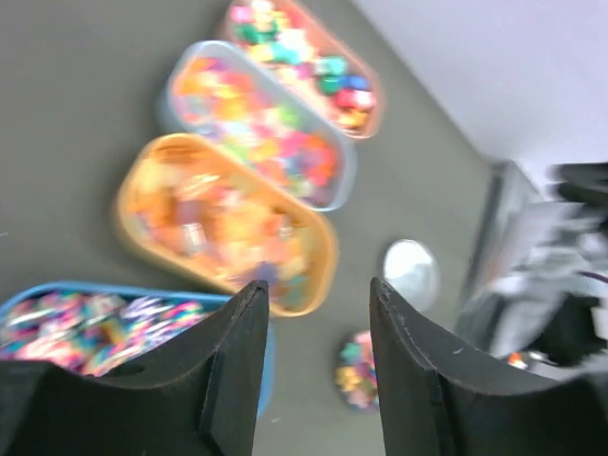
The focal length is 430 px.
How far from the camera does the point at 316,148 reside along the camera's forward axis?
0.449 m

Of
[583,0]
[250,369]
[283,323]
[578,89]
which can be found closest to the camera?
[250,369]

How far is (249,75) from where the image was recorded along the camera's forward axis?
409 mm

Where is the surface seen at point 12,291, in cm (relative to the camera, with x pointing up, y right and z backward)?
(-4.2, -19.6, -28.9)

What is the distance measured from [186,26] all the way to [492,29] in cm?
42.2

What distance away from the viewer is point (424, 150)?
0.602m

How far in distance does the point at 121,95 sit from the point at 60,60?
0.048m

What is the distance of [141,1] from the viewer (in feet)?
1.283

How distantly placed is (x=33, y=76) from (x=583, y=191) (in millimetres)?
397

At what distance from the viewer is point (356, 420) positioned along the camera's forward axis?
0.433m

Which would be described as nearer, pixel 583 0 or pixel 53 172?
pixel 53 172

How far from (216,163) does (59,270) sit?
14.3cm

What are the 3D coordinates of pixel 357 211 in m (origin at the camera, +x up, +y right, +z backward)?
(0.020, 0.062, -0.498)

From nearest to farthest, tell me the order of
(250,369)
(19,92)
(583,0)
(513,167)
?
(250,369) → (19,92) → (583,0) → (513,167)

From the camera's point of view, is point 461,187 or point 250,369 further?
point 461,187

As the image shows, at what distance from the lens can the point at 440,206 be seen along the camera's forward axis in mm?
598

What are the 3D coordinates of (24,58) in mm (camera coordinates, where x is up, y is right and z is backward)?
(127, -209, -324)

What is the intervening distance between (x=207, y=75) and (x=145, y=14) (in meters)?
0.078

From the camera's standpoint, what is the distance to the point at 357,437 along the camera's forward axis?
1.410 ft

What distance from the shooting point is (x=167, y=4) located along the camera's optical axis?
40.6 centimetres

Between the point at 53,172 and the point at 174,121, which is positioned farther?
the point at 174,121

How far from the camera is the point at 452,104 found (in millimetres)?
685

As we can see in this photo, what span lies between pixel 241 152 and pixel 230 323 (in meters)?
0.322
